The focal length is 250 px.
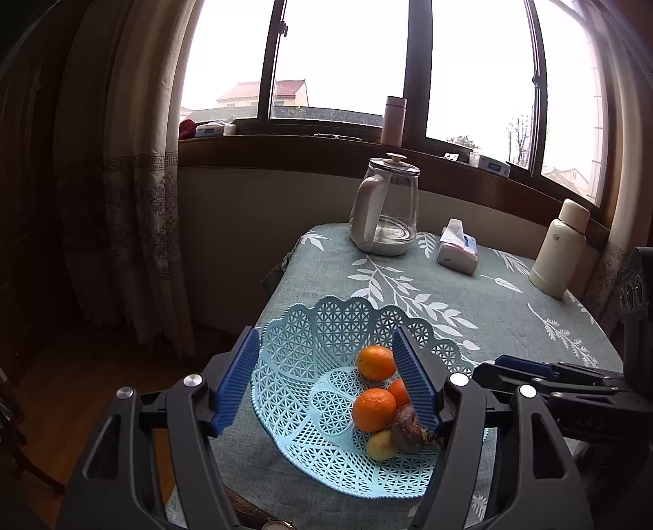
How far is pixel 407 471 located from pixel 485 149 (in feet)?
3.344

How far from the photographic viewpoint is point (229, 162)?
2.473 feet

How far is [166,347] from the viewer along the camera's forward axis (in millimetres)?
1037

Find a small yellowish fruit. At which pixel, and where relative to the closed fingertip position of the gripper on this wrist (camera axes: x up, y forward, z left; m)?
[380, 445], offset (-0.106, 0.028, -0.045)

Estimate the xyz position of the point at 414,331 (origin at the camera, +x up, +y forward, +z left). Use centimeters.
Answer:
(-7.5, 27.4, -10.5)

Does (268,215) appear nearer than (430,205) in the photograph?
No

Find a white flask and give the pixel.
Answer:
[561,248]

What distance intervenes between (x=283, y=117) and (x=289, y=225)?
42.3cm

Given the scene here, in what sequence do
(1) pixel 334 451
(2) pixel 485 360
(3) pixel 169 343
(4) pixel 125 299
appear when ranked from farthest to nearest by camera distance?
(3) pixel 169 343
(4) pixel 125 299
(2) pixel 485 360
(1) pixel 334 451

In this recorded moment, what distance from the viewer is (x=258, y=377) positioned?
172 millimetres

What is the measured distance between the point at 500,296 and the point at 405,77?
771 millimetres

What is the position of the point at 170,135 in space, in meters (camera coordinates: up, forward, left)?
(0.446, 0.644, 0.518)

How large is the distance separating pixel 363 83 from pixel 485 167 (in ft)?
1.674

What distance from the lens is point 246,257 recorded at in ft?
2.967

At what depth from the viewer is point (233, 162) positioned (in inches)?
29.59

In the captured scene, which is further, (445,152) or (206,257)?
(206,257)

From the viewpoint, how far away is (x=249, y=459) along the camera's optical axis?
155mm

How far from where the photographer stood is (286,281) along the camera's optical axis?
384 mm

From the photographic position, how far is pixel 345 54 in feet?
2.184
